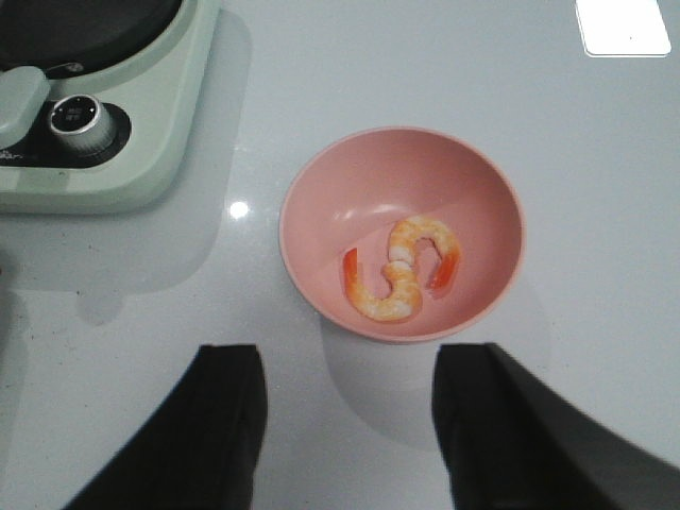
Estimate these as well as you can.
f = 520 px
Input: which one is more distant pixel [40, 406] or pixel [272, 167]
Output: pixel [272, 167]
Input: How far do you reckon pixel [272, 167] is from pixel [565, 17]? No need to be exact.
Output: 277 millimeters
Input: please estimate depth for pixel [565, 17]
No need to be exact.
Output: 437 millimeters
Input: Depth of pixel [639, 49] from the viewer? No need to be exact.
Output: 414 millimeters
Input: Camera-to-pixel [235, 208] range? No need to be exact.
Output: 368 millimeters
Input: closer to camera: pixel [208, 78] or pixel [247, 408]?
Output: pixel [247, 408]
